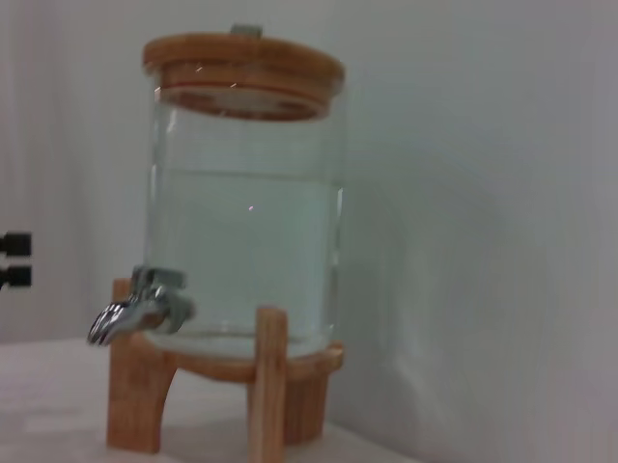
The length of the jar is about 0.219 meters.
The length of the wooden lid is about 0.142 meters.
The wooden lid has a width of 0.053 meters.
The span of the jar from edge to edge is 0.142 meters.
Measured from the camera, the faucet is 0.398 meters away.
